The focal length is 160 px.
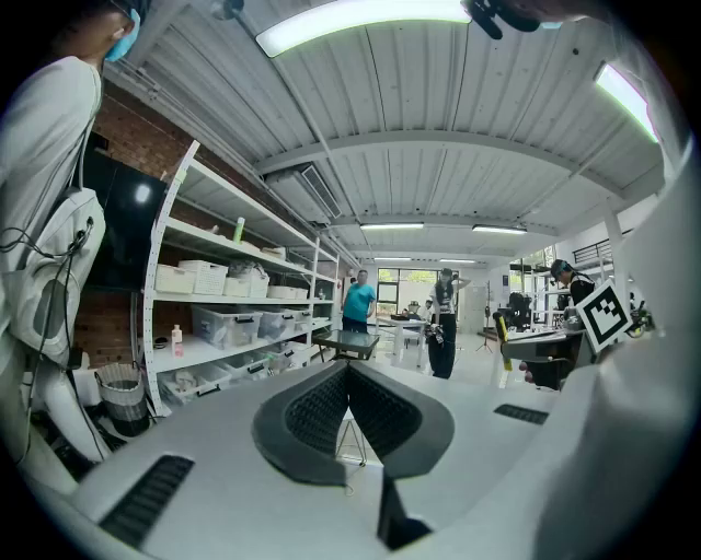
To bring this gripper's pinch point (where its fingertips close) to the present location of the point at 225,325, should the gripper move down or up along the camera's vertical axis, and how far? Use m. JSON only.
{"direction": "down", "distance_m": 0.280}

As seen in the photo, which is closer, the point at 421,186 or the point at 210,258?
the point at 210,258

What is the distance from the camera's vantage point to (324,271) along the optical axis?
401.9cm

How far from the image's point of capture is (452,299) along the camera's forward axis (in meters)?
2.039

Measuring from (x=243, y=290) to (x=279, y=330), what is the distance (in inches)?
21.90

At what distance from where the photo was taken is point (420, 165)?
1.877 m

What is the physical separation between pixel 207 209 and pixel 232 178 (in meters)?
0.602

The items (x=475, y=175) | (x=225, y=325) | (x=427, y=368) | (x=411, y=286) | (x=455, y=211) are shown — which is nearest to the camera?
(x=225, y=325)

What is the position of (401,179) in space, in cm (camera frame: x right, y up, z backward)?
(81.7, 154.0, -221.5)

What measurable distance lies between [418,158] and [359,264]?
170.80 inches

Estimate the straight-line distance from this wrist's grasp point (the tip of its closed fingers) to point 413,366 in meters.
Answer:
3.052

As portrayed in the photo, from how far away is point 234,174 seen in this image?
5.282 ft

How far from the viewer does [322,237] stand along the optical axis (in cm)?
377.4

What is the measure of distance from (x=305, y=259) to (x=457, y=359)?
372.0cm

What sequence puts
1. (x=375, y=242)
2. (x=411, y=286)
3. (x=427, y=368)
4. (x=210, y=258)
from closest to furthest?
(x=210, y=258)
(x=427, y=368)
(x=375, y=242)
(x=411, y=286)

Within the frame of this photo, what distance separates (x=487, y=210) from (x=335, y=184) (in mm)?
2914

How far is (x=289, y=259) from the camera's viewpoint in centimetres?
280.1

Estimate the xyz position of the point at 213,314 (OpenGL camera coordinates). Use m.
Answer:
(-1.017, -0.254, -1.037)

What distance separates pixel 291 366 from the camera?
59.45 inches

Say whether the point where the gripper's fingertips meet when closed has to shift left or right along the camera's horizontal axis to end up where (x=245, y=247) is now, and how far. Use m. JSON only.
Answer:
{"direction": "left", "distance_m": 0.853}

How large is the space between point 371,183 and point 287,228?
1548mm

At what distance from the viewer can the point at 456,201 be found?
98.19 inches

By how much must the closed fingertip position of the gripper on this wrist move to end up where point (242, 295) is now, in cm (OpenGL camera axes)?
(-89.6, -7.2, -115.3)

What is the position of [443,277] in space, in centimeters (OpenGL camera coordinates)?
(132.9, 5.3, -211.5)

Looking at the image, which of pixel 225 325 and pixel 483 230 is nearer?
pixel 225 325

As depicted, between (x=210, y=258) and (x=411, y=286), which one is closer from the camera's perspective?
(x=210, y=258)

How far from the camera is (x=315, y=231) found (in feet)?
11.184
